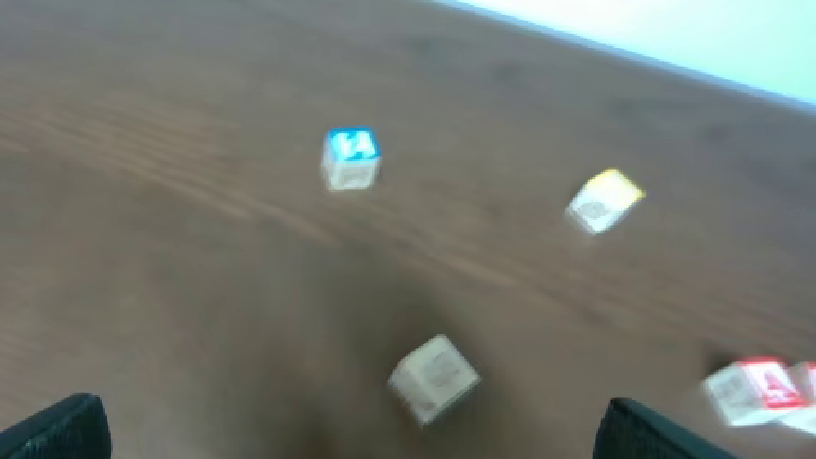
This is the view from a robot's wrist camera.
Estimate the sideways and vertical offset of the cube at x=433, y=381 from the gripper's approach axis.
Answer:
1.7 inches right, then 4.4 inches down
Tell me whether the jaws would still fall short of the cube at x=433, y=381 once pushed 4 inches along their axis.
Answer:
yes
